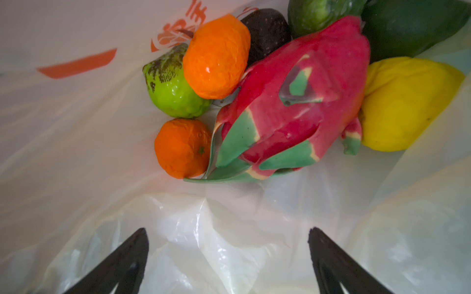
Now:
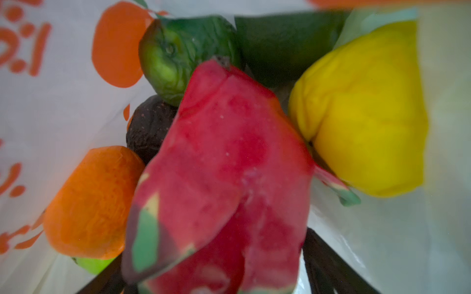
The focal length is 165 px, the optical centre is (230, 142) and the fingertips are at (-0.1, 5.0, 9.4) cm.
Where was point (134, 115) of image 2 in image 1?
[255, 13]
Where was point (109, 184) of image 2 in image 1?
[240, 41]
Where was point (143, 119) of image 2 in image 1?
[264, 23]
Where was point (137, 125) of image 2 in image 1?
[256, 23]
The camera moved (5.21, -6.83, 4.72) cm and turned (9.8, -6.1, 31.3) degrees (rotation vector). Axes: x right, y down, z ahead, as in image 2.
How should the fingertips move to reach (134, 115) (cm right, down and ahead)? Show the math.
Same point in image 1: (255, 13)
Lens distortion: small
With the camera's turn undone = (255, 13) rotated by (-9.8, 6.1, -31.3) degrees = (212, 53)
Disparity in x = 212 - 134 = 78 px
Pixels from centre = 212 - 230 = -18 px
Depth = (focal length * move right - pixels from centre * move ahead) / disparity = (165 * 5.21 - (-18) * 4.72) / 78 = (859.65 - (-84.96)) / 78 = 944.61 / 78 = 12.1 cm
Right of the camera ≈ -7.1 cm
Down from the camera ≈ -1.8 cm
From the fingertips = (right, down, depth) - fingertips = (-7.1, -1.8, 12.1) - (-0.1, 5.0, 9.4) = (-7.0, -6.8, 2.7) cm
If I closed now, would that point be between the fingertips? no
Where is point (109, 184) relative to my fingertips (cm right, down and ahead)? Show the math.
Same point in image 1: (240, 41)
Lens distortion: small, but non-square pixels can throw off triangulation
Estimated depth ≈ 9.3 cm
Right of the camera = (x - centre x) * depth / focal length = (109 - 230) * 9.3 / 165 = -6.8 cm
Down from the camera = (y - centre y) * depth / focal length = (184 - 142) * 9.3 / 165 = 2.4 cm
From the fingertips = (right, down, depth) - fingertips = (-6.8, 2.4, 9.3) - (-0.1, 5.0, 9.4) = (-6.7, -2.6, -0.1) cm
If I closed now, would that point be between the fingertips? no
